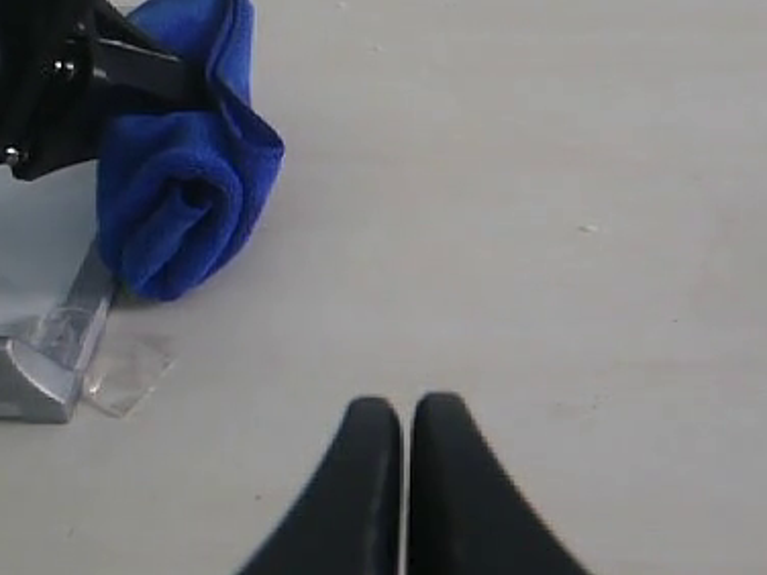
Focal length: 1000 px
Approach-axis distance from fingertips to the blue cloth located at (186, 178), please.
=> 23.6 cm
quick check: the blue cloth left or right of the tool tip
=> Left
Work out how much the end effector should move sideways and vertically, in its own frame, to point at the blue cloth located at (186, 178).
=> Left by 7.7 cm and down by 4.5 cm
